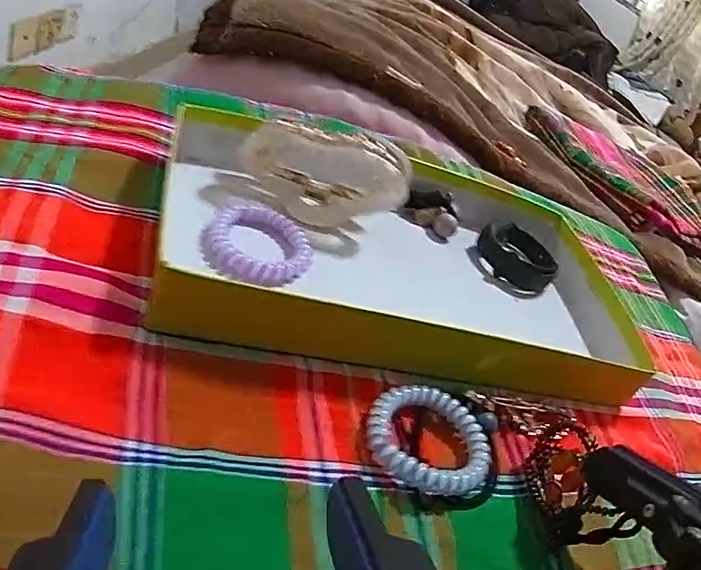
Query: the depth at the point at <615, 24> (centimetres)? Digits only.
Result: 228.2
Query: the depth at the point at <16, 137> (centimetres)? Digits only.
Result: 26.5
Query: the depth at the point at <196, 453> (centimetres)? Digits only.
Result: 17.5
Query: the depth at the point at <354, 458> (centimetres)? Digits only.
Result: 20.1
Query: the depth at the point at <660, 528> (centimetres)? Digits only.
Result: 15.5
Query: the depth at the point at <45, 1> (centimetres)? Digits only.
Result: 97.0
